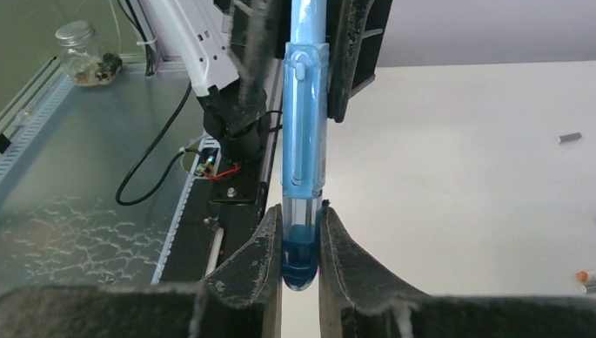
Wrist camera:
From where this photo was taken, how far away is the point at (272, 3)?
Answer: About 12.7 cm
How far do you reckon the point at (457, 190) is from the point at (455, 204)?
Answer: About 2.6 cm
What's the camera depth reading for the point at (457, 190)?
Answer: About 53.5 cm
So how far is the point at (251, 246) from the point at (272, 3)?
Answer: About 8.1 cm
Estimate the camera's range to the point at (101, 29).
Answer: About 82.5 cm
